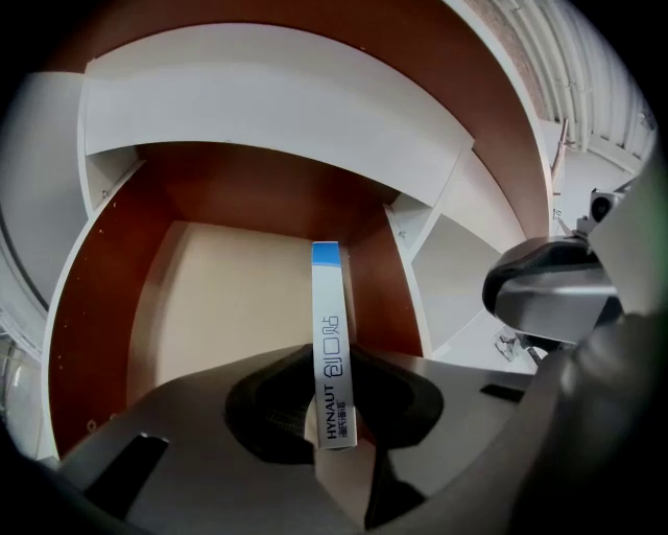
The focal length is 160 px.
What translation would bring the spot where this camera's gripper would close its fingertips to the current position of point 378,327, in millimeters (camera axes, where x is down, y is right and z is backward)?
(10, 41, -48)

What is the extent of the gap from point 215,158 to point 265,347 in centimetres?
19.8

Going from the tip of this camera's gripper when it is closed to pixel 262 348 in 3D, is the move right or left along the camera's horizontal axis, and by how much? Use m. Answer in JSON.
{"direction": "left", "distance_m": 0.082}

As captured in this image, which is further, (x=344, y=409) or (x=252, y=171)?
(x=252, y=171)

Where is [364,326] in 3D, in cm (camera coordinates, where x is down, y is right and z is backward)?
(7.1, 3.9, -18.0)

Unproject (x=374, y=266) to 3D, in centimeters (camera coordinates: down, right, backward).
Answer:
(-0.1, 4.8, -17.8)

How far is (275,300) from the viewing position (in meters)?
0.175

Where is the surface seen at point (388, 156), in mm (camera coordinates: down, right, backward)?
(-71, 36, -85)

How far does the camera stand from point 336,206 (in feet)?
0.602

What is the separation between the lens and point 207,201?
0.487 feet

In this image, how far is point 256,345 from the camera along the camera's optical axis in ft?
0.481

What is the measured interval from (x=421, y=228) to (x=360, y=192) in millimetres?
78

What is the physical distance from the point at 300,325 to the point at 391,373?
0.430 feet

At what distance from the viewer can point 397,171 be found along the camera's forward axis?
0.094 metres

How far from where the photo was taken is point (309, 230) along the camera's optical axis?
212 mm

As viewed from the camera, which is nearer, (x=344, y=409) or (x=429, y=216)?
(x=344, y=409)

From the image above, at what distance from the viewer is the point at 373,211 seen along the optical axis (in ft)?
0.632

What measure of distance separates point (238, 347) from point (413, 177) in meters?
0.219

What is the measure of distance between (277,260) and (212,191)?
0.113 metres

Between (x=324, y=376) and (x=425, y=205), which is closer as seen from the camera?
(x=324, y=376)

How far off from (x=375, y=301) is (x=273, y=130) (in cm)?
17.1

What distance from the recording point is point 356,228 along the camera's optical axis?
217mm

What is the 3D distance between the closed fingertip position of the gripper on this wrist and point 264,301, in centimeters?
10.5

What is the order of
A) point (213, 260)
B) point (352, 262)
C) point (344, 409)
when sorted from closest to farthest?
point (344, 409) → point (213, 260) → point (352, 262)

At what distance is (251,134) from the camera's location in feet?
0.208

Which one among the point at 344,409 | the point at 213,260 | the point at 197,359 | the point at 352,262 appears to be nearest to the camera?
the point at 344,409

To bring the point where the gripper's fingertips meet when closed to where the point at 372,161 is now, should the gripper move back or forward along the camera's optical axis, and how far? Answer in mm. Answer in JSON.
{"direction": "back", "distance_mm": 23}
